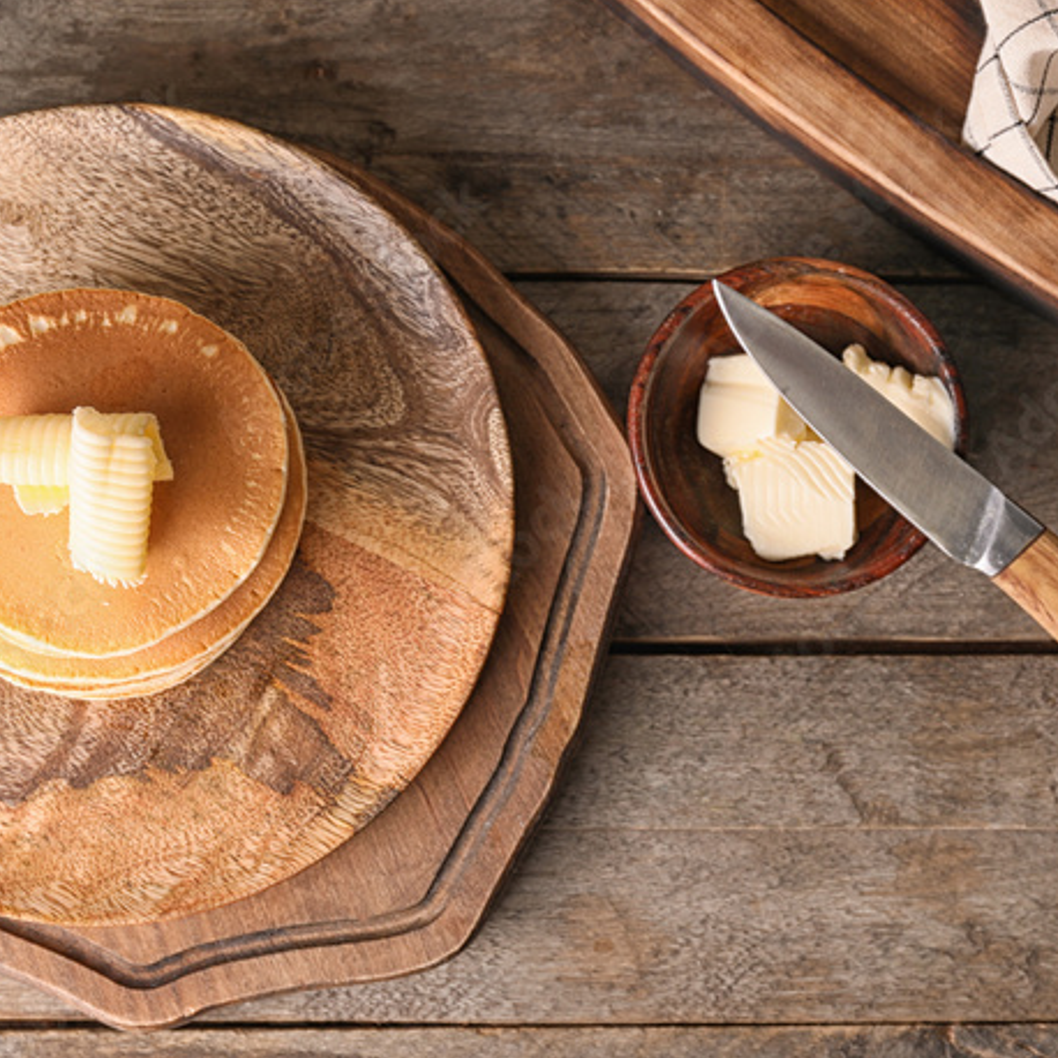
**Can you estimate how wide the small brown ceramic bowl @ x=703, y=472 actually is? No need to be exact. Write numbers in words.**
eleven centimetres

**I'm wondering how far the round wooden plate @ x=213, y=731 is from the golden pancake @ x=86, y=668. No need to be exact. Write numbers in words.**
six centimetres

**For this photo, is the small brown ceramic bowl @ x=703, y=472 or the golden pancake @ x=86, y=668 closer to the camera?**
the golden pancake

